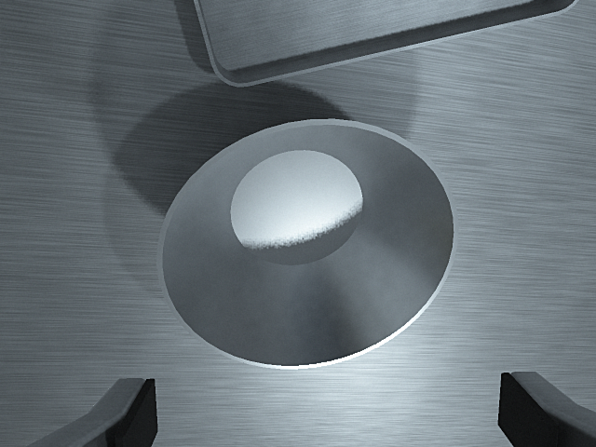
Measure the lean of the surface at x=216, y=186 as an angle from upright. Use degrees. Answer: 35
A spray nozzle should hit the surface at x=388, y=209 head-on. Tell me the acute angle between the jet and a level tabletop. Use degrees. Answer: 35
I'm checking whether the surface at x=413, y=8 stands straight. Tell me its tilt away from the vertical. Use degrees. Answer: 90
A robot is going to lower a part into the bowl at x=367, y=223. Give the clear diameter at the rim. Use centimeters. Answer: 17.7
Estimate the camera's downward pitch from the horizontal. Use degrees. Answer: 56
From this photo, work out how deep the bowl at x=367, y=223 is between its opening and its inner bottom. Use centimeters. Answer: 6.2
